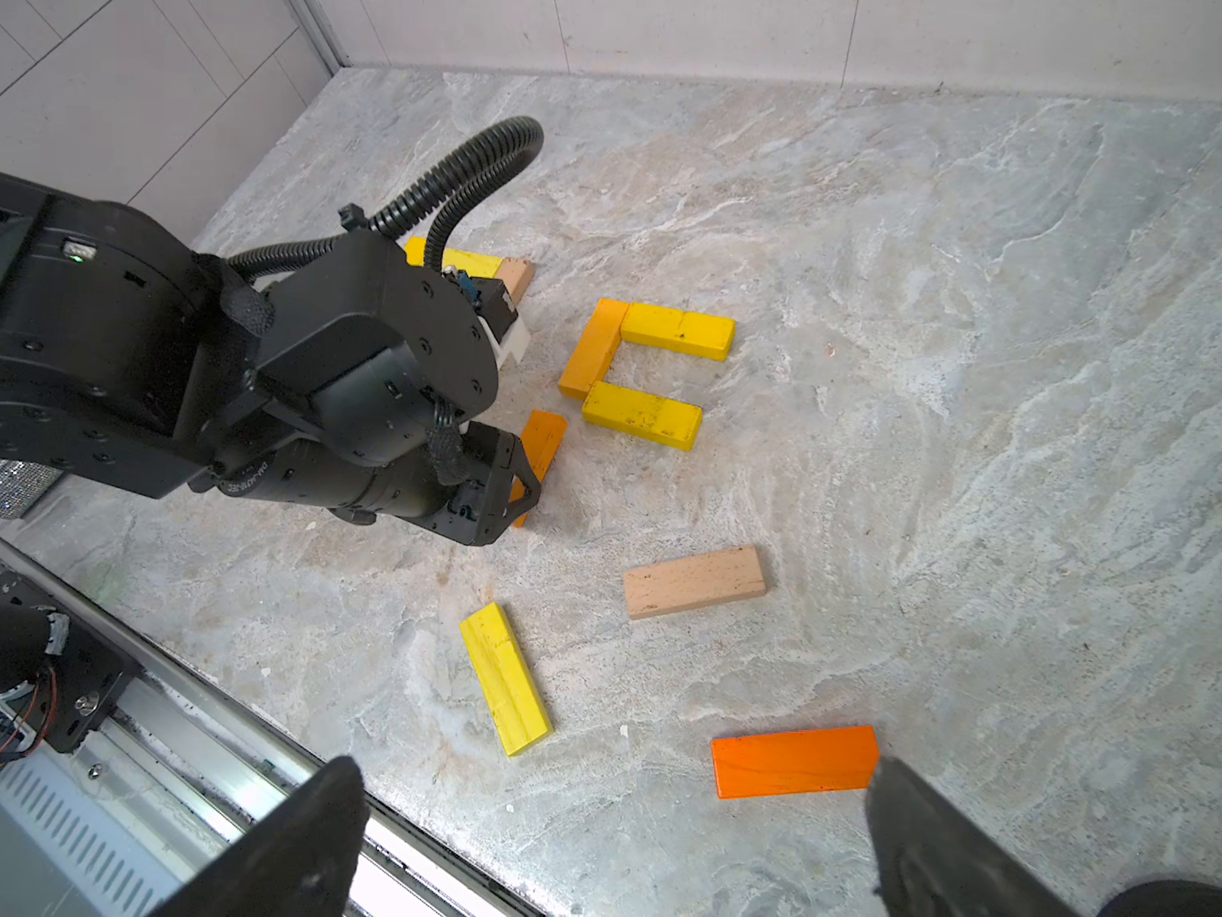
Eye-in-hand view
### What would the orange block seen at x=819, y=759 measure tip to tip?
Around 3.5 inches.

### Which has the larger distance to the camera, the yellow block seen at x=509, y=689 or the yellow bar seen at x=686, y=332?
The yellow bar.

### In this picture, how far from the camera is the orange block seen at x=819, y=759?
Around 11.2 inches.

